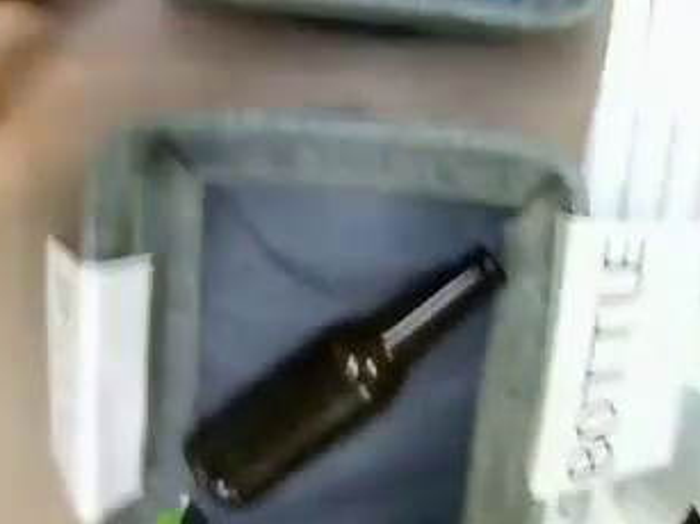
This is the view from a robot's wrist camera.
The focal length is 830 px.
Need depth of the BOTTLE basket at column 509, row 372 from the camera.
About 0.433 m.
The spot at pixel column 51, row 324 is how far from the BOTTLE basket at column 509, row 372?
About 0.252 m.
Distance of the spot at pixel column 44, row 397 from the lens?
About 0.469 m.
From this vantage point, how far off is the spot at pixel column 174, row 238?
About 0.445 m.
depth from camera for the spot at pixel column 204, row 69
About 0.444 m.
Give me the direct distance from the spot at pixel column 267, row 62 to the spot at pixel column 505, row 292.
About 0.180 m.
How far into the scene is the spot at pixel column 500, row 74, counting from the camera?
About 0.442 m.
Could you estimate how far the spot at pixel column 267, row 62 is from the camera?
About 0.443 m.
